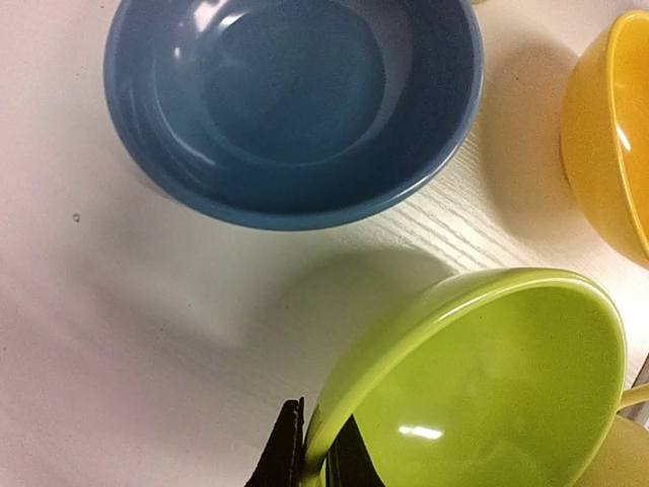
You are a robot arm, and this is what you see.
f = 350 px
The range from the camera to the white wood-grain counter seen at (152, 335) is 13.3 cm.
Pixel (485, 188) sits 13.5 cm from the camera.
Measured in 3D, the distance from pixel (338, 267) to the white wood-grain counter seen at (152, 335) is 8.4 cm.
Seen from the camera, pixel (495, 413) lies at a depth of 11.1 cm.
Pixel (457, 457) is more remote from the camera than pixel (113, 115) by 2.5 cm.
